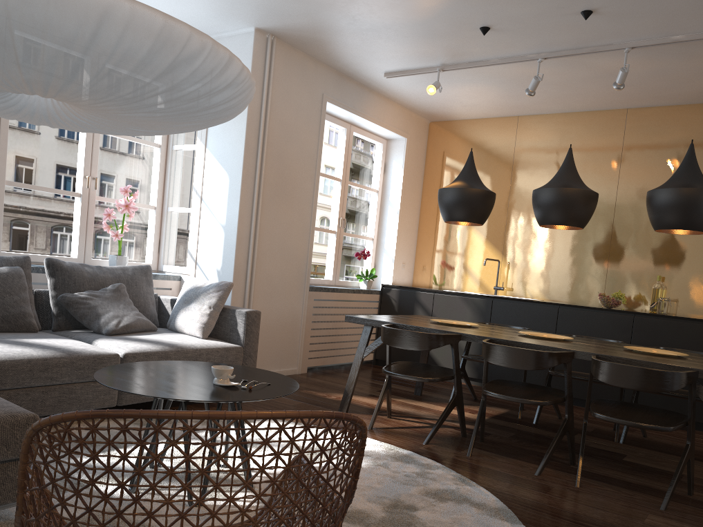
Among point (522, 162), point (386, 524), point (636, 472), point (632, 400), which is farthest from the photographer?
point (522, 162)

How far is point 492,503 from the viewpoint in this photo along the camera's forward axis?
2.70 metres

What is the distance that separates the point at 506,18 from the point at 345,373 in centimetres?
334

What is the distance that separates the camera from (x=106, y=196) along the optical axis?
165ft

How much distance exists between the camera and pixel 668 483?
330 centimetres

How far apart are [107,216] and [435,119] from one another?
12.5ft

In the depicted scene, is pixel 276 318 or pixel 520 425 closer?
pixel 520 425

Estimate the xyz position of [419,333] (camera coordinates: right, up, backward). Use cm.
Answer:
(40, -42, -363)

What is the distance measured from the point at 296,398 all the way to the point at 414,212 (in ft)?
10.5

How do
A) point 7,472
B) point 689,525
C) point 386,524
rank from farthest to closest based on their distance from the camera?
1. point 689,525
2. point 386,524
3. point 7,472

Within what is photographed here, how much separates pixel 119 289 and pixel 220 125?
5.32 feet

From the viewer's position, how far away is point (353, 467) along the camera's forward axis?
1.30m

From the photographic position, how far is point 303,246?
5.52m

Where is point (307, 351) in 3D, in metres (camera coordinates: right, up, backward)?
(-0.41, -0.82, -5.66)

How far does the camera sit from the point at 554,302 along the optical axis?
216 inches

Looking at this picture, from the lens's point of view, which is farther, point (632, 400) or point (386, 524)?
point (632, 400)

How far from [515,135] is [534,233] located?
1072mm

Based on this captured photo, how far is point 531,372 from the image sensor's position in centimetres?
557

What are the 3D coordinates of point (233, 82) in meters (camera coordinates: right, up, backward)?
(-0.39, 0.60, -2.07)

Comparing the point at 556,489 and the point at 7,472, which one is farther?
the point at 556,489

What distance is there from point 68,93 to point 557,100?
4.99m

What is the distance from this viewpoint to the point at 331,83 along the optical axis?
5.68 meters

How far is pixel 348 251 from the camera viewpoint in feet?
174
